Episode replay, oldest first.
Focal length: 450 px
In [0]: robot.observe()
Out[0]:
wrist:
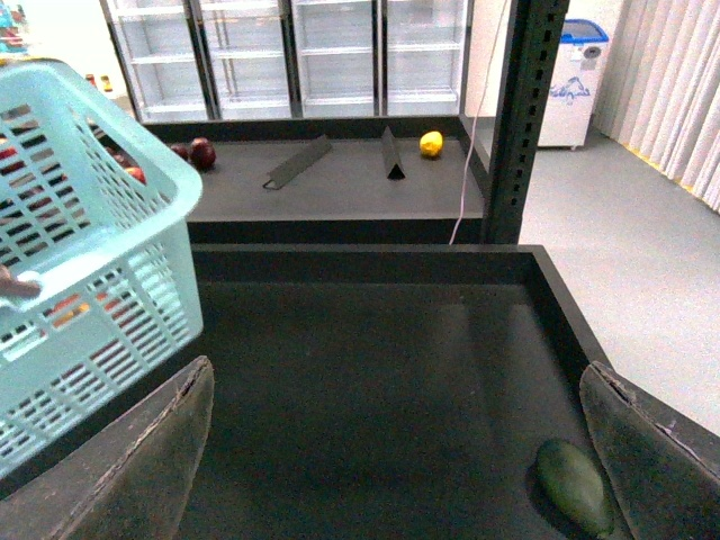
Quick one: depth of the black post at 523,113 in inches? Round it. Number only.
27

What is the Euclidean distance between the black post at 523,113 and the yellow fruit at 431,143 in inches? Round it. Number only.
26

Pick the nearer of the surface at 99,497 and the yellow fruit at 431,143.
surface at 99,497

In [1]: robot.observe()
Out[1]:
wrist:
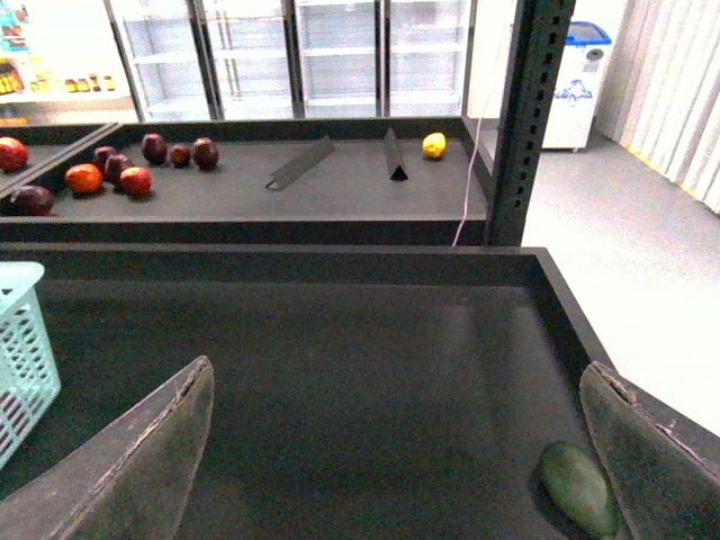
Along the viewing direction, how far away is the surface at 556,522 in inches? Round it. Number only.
18

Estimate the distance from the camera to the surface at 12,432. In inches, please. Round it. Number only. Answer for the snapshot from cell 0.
13

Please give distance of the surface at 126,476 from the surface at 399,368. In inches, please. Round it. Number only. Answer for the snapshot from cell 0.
24

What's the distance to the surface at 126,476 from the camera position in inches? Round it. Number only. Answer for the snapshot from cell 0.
3

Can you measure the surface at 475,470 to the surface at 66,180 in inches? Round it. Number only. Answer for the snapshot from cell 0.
21

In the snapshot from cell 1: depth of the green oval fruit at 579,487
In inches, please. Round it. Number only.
18

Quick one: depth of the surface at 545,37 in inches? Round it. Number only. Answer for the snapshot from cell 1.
24

